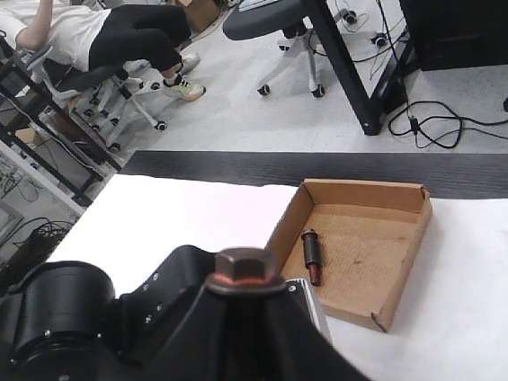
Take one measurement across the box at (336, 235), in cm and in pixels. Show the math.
True span ≈ 16.4 cm
Edges: (283, 216), (412, 264)
Span in the image = sqrt((412 - 283)^2 + (264 - 216)^2) = 138 px
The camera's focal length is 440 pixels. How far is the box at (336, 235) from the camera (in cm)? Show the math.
Distance = focal length * true span / span in the image = 440 * 16.4 / 138 = 52.3 cm
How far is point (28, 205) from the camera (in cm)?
295.9
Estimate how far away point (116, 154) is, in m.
2.79
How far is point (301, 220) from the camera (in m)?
0.57
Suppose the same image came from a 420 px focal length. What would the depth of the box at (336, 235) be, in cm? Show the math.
Distance = focal length * true span / span in the image = 420 * 16.4 / 138 = 49.9 cm
